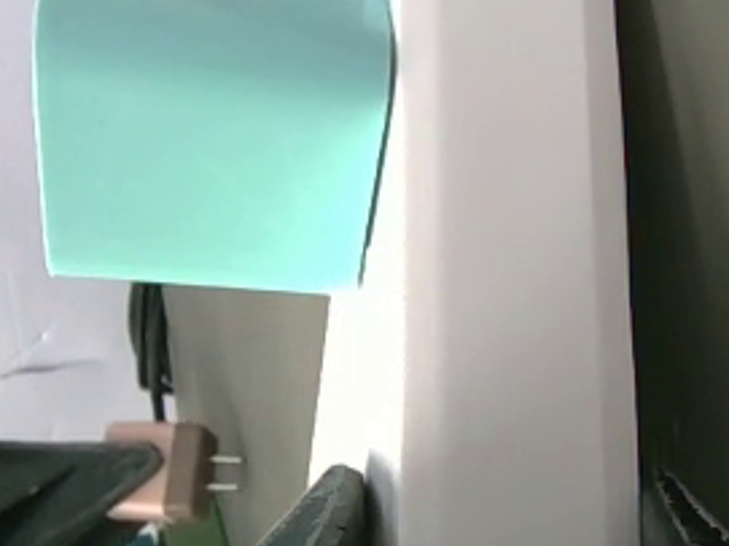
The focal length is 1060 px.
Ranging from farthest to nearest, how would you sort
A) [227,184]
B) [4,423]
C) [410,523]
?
1. [4,423]
2. [227,184]
3. [410,523]

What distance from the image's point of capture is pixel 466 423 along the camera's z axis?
122 mm

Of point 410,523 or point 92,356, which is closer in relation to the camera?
point 410,523

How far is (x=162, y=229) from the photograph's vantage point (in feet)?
0.47

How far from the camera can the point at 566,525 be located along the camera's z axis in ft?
0.39

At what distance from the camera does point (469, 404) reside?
0.401 ft

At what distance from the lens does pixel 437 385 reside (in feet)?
0.40

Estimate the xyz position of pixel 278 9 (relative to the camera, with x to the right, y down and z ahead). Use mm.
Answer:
(-10, -33, 137)

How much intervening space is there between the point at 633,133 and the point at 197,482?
1.195ft

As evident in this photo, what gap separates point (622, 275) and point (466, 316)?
21mm

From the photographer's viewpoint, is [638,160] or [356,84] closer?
[356,84]

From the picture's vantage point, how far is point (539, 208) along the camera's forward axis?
129mm

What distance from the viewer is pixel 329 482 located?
0.13m

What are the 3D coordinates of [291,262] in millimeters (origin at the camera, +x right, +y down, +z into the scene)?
(-10, -1, 149)

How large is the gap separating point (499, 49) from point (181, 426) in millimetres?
380

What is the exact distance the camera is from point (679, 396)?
15.0 centimetres

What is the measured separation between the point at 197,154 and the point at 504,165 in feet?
0.12

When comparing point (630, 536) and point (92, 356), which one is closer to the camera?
point (630, 536)

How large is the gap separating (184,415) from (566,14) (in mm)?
555

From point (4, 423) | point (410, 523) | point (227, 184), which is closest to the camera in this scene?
point (410, 523)

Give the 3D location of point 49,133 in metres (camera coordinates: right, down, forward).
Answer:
(-0.037, -0.016, 0.134)

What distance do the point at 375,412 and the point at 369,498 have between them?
0.037 ft

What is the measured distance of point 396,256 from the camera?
0.426 feet
